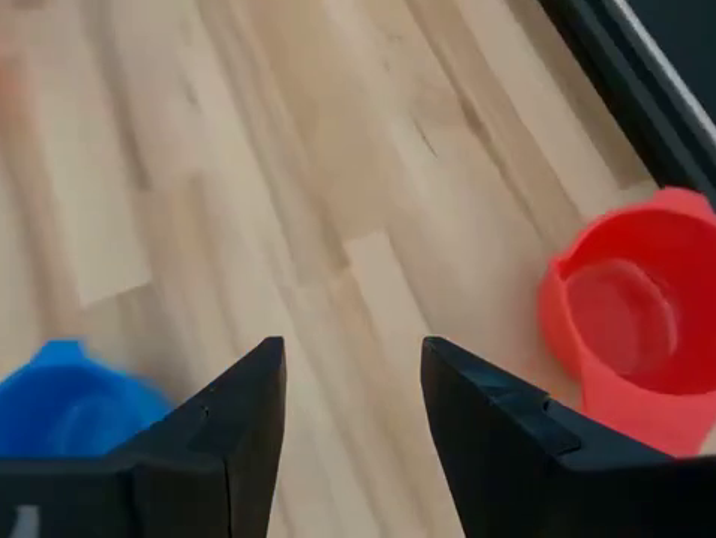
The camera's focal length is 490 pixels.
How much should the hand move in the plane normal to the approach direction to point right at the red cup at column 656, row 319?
Right 5.8 inches and down 1.7 inches.
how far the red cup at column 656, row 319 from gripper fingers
~7.3 inches.
